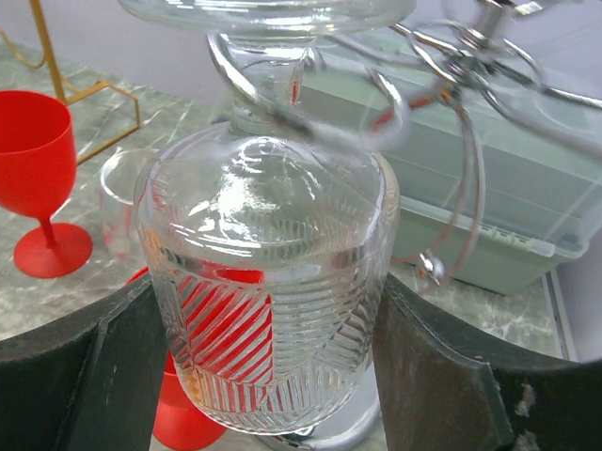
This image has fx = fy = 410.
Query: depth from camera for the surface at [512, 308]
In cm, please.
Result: About 51.0 centimeters from the camera.
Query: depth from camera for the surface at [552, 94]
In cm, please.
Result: About 42.9 centimeters from the camera.
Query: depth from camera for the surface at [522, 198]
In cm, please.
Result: About 40.8 centimeters from the camera.
